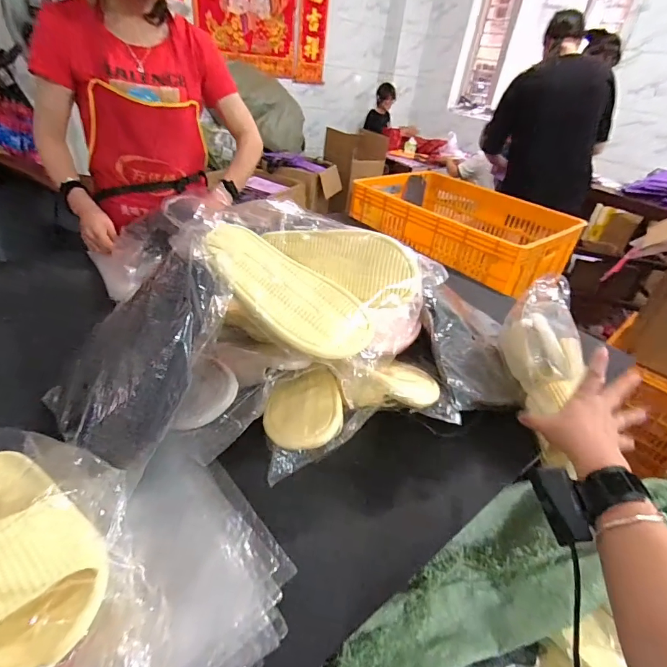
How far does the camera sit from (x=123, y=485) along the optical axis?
426 mm

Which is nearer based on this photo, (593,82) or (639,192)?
(593,82)

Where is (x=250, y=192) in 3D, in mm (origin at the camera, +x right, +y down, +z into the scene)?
(-545, -929, 2585)

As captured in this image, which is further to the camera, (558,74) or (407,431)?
(558,74)

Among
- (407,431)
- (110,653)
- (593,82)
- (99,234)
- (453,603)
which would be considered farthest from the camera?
(593,82)

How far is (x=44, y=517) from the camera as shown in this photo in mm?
365

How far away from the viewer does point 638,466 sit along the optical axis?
1.513 metres

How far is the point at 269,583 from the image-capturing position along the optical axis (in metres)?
0.391

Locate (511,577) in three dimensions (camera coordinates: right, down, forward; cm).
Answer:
(29.7, 40.7, 65.5)

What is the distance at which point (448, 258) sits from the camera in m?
1.174

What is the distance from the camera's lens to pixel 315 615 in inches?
17.70

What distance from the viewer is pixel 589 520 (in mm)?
379

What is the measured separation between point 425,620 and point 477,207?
54.74 inches

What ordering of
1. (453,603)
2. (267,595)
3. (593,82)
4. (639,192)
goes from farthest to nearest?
(639,192), (593,82), (453,603), (267,595)

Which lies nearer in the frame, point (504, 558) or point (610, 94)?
point (504, 558)

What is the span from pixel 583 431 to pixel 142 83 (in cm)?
104.1

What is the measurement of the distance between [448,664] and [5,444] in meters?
0.657

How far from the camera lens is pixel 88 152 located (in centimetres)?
95.1

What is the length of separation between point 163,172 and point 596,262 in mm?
2446

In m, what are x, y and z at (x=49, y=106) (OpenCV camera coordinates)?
(-0.603, -0.481, 0.833)

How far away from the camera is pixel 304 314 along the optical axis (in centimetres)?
50.0

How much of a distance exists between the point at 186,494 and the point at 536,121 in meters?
2.147

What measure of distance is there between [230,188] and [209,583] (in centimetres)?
86.0
